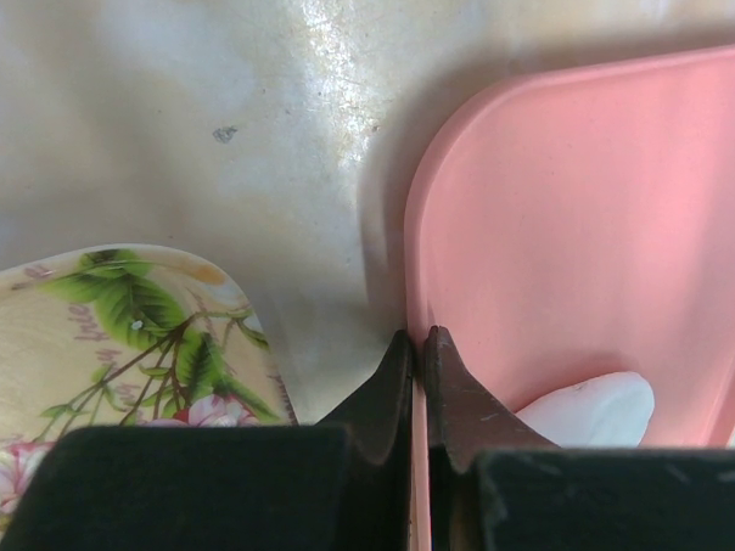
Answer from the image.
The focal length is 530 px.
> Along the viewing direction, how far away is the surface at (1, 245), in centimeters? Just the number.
9.8
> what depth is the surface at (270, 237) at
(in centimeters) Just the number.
12.0
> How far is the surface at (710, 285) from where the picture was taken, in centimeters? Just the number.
22.9
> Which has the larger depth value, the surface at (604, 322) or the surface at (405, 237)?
surface at (604, 322)
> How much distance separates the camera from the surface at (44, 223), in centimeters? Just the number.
9.9
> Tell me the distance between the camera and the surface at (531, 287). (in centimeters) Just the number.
16.7
